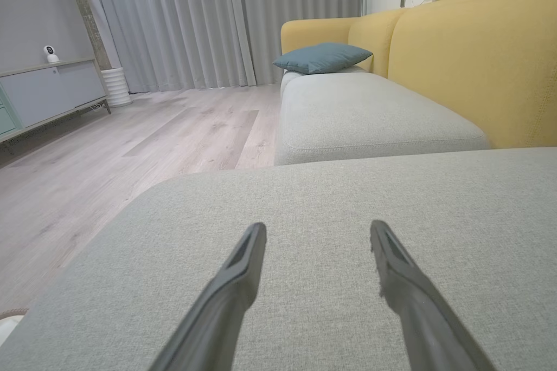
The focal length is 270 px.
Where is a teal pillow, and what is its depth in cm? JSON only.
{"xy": [327, 57], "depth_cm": 156.8}
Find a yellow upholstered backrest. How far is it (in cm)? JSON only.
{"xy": [542, 66], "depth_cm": 55.7}
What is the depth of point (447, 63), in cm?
90.9
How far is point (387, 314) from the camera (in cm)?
21.3
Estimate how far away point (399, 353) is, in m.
0.190
